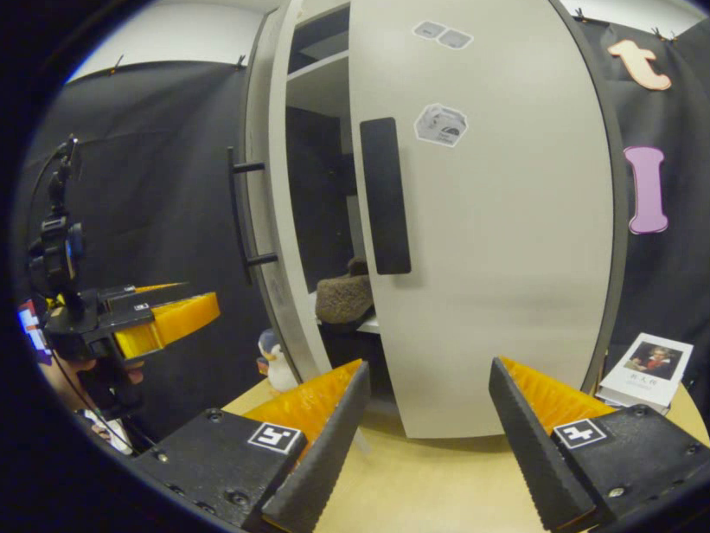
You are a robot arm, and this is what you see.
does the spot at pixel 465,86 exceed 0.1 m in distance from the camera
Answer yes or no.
yes
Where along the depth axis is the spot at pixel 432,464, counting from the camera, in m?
~0.352 m
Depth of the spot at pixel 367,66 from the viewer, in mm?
~217 mm
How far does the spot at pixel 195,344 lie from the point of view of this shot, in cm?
~72.3 cm
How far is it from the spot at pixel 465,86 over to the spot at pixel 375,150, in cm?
~11.0 cm
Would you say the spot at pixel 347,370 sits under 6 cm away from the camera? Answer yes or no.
no
